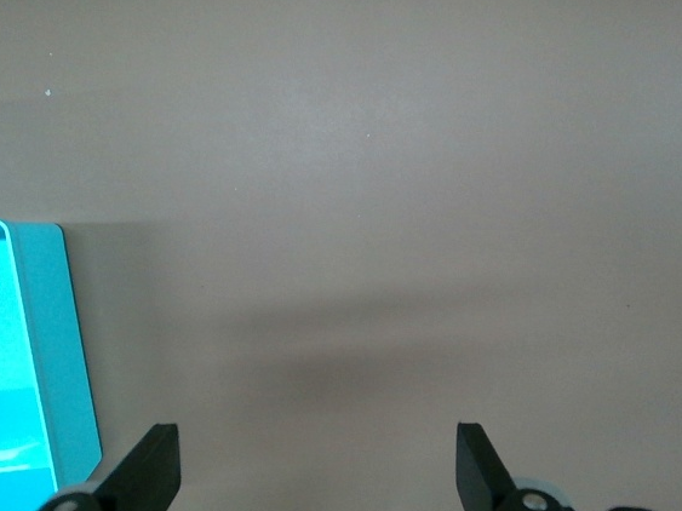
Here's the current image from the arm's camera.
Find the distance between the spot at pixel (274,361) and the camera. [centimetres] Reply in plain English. In this image, the depth of the spot at pixel (274,361) is roughly 57.2 centimetres.
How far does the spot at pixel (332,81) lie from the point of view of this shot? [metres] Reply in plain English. The distance between the lens and the spot at pixel (332,81) is 0.528 metres.
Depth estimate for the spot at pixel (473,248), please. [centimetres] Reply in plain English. The spot at pixel (473,248) is at a depth of 55.3 centimetres.
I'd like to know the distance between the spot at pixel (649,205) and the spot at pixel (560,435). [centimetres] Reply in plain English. Going straight from the spot at pixel (649,205) to the spot at pixel (560,435) covers 30.2 centimetres.
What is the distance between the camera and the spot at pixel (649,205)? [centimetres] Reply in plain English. The spot at pixel (649,205) has a depth from the camera of 54.5 centimetres.
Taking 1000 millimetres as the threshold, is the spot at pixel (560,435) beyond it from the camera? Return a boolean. False
